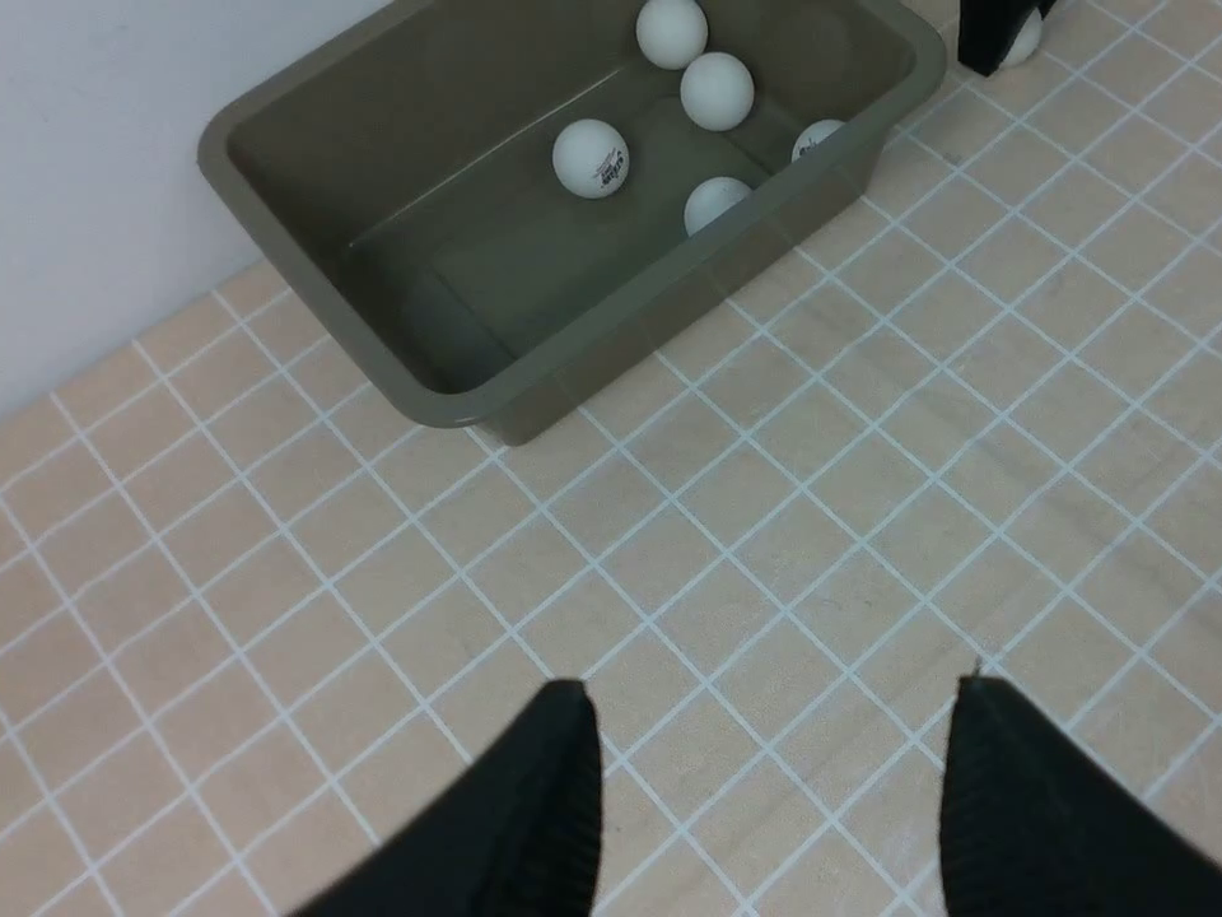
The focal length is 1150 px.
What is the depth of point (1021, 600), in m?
0.51
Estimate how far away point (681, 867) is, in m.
0.46
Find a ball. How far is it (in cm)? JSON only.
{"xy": [719, 91], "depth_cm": 60.8}
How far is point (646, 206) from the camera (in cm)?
62.1
